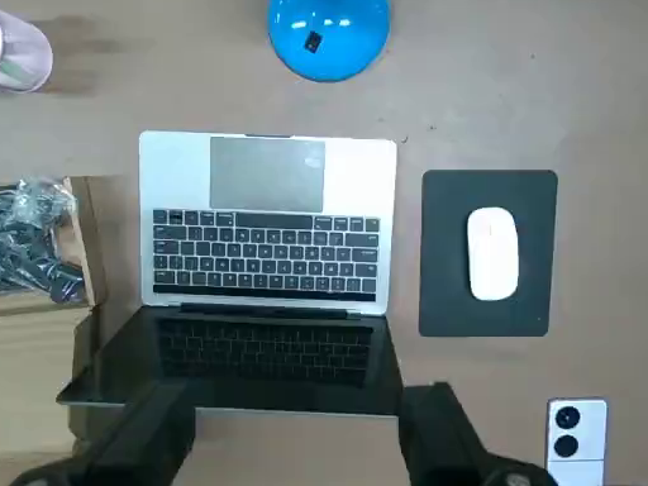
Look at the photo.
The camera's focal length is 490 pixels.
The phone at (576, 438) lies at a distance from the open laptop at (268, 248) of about 46.8 centimetres.
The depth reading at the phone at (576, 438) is 63.1 centimetres.
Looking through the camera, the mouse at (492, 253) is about 57.5 centimetres away.
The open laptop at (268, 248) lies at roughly 59.7 centimetres from the camera.
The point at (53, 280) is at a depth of 58.3 centimetres.
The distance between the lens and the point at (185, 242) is 59.8 centimetres.
